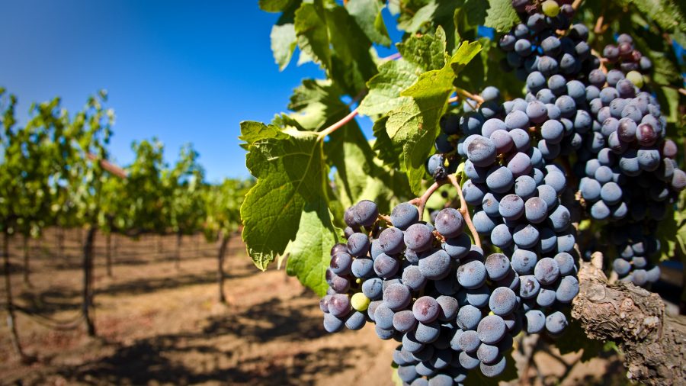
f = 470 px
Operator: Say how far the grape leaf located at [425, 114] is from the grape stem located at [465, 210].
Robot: About 2.4 in apart.
